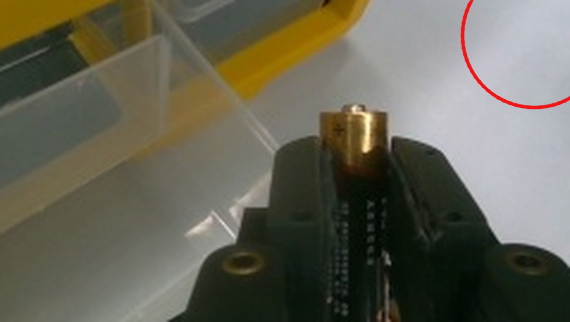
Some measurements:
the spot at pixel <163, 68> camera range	17.6 cm
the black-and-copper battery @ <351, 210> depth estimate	9.2 cm
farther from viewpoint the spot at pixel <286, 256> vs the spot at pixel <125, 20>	the spot at pixel <125, 20>
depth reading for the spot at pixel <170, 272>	23.4 cm
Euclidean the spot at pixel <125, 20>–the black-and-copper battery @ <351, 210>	13.6 cm
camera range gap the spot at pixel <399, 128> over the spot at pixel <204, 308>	23.6 cm
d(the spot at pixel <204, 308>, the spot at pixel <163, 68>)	12.9 cm
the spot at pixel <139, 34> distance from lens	19.0 cm
